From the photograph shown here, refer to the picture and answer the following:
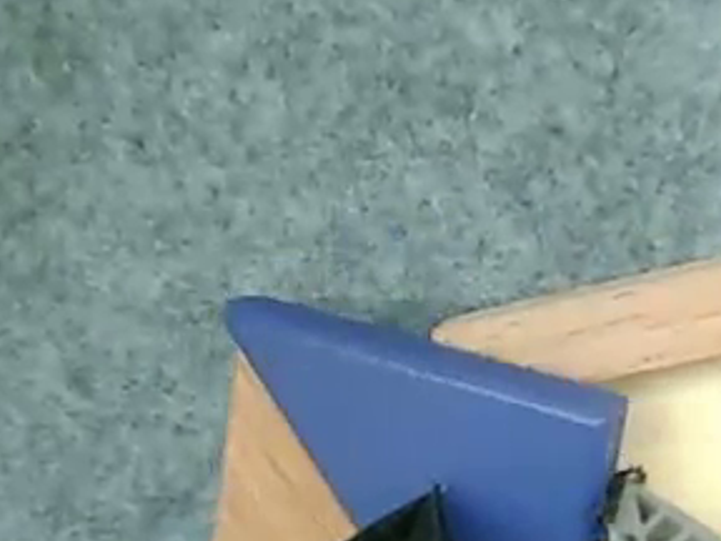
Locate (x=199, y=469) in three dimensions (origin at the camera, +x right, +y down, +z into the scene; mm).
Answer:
(-21, 25, 147)

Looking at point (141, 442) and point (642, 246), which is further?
point (141, 442)

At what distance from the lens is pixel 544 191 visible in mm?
129

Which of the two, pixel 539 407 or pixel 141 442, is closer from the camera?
pixel 539 407

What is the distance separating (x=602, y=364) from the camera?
120mm

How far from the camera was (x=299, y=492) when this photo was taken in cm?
14.0

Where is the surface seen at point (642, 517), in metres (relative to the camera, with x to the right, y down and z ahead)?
(0.030, 0.026, 0.117)

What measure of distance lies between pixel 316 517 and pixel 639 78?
0.213 feet

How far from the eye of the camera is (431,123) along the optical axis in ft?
0.43

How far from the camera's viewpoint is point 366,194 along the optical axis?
135 mm

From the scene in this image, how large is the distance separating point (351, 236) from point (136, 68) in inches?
1.27

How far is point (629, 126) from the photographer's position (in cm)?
12.5

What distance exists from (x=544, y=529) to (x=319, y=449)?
30 mm

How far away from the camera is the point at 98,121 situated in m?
0.14

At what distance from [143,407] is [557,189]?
0.06 meters

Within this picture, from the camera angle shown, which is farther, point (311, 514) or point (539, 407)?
point (311, 514)

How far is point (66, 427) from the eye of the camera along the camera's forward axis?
5.96 inches

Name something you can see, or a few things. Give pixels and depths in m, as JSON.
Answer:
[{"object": "dark blue triangle", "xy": [421, 419], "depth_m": 0.126}]
